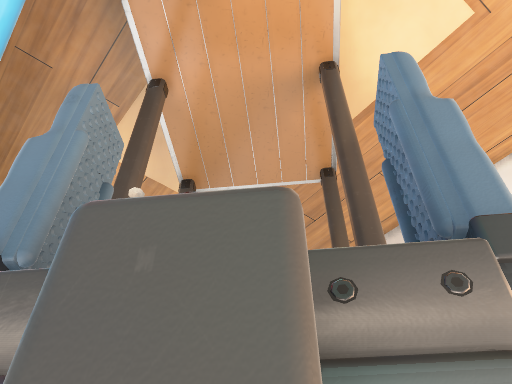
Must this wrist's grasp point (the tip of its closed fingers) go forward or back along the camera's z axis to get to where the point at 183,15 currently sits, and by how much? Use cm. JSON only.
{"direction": "forward", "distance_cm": 100.6}

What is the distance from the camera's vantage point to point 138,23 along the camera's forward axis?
3.858ft

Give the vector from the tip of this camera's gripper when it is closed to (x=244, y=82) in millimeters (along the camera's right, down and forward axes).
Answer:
(-29, -298, 1146)

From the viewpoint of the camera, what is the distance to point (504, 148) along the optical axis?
1.657m

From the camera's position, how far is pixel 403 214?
12.1cm

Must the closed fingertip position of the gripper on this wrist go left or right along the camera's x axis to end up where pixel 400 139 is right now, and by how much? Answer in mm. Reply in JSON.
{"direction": "right", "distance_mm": 43}

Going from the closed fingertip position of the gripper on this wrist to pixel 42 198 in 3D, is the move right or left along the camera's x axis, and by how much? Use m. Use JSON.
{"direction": "left", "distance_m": 0.049}

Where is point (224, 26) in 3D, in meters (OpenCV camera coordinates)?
(-0.086, -0.453, 1.182)

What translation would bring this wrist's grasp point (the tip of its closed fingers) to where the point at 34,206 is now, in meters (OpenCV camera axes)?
(-0.050, 0.036, -0.048)

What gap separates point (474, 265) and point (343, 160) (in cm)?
88.8

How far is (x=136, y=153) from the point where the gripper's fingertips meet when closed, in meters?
0.927

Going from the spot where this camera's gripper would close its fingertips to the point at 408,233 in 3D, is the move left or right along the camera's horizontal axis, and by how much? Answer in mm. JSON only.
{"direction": "right", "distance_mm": 46}

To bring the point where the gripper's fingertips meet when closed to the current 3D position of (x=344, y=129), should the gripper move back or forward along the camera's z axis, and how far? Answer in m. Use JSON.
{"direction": "forward", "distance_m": 0.858}

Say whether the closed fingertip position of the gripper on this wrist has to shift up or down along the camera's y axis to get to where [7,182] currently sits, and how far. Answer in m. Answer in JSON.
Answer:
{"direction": "down", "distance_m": 0.029}

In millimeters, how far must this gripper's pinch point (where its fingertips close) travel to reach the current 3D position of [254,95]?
1207

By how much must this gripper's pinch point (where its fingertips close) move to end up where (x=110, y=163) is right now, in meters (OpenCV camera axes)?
(-0.046, 0.022, -0.004)

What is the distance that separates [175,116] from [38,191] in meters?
1.314

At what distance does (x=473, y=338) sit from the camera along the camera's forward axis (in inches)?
2.42

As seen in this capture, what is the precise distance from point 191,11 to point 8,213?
1.162 meters

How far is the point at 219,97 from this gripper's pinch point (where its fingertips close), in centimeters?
121.6
